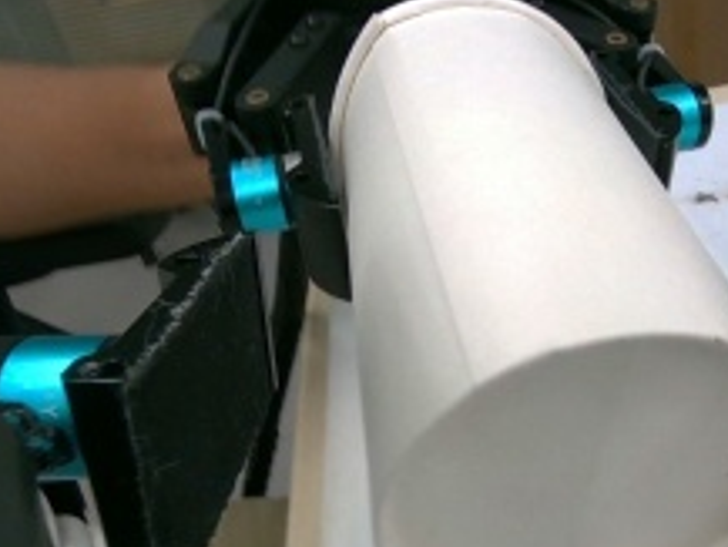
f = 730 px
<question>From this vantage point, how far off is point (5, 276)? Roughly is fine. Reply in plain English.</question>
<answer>That's 0.44 m.</answer>
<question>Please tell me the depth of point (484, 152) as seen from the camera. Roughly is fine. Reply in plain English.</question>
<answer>I'd estimate 0.10 m.</answer>
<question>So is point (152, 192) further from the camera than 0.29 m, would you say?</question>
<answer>yes</answer>
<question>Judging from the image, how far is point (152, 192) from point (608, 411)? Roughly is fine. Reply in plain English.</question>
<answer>Roughly 0.35 m.</answer>
